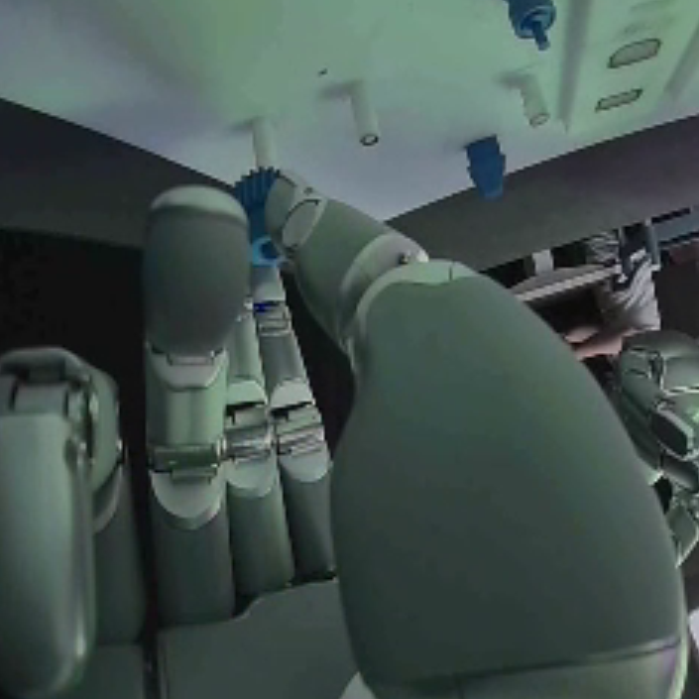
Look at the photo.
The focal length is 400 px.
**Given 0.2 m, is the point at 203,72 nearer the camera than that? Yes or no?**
yes

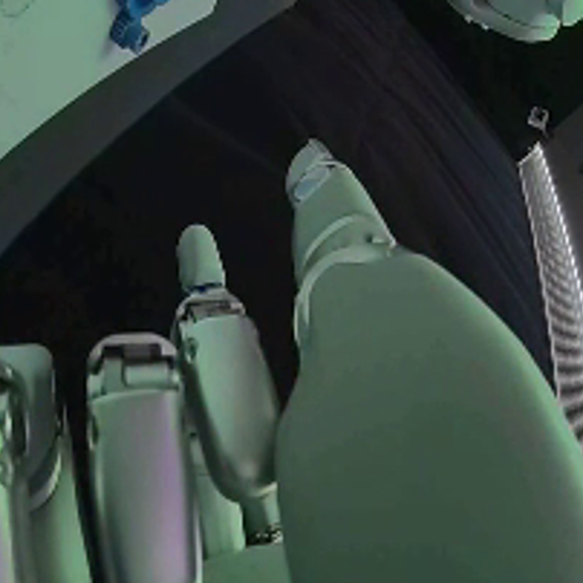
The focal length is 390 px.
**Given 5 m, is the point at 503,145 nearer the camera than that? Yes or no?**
yes

